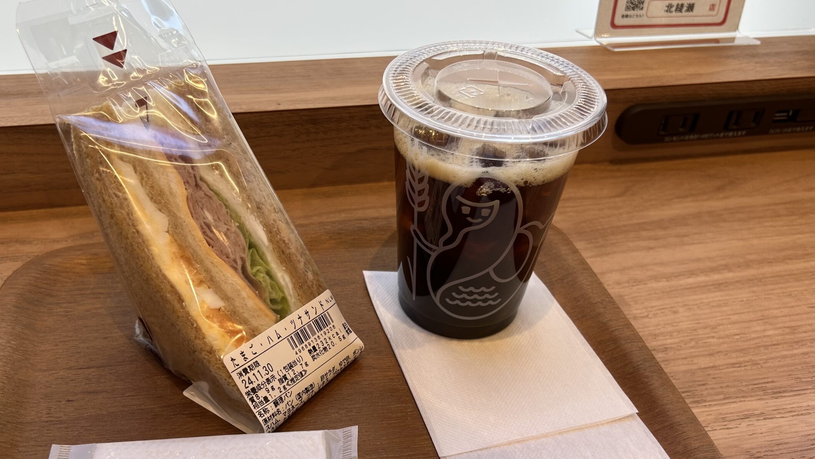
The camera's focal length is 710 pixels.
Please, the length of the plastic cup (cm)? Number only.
13.0
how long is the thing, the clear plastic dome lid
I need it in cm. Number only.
9.6
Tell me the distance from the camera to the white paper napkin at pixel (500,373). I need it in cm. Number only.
33.9
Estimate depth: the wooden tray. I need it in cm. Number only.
32.2
